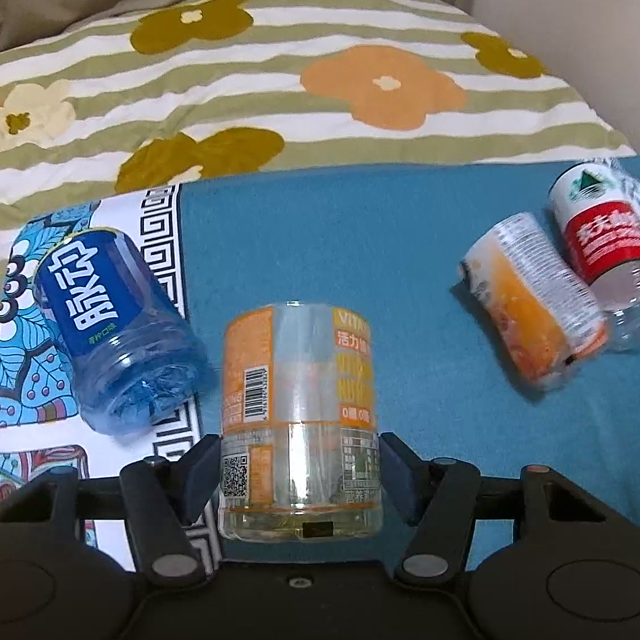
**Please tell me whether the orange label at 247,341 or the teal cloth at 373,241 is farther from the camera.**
teal cloth

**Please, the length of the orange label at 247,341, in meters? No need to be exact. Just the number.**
0.04

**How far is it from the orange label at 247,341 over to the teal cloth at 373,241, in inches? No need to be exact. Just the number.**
6

